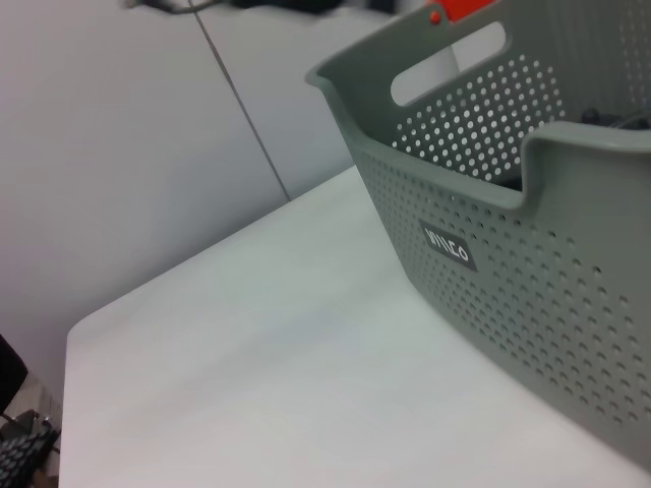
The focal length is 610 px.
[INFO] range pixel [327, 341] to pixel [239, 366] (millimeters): 82
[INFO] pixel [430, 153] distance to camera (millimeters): 517
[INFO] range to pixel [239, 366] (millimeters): 525
